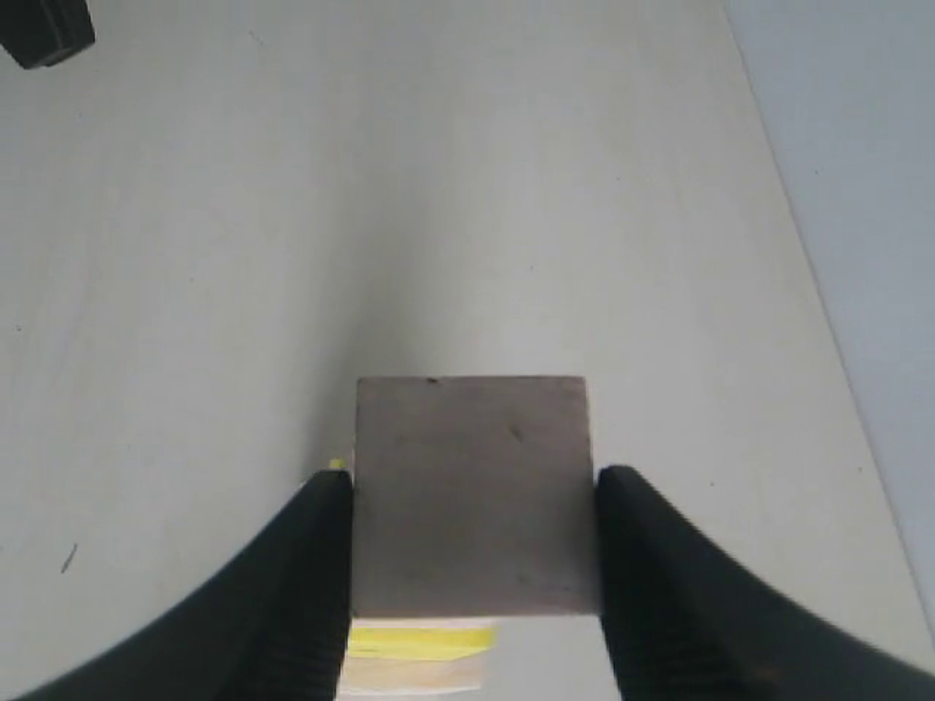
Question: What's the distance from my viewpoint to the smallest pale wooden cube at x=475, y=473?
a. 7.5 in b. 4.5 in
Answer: b. 4.5 in

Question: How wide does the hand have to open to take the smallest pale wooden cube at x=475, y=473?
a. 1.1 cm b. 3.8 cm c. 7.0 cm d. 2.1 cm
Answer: b. 3.8 cm

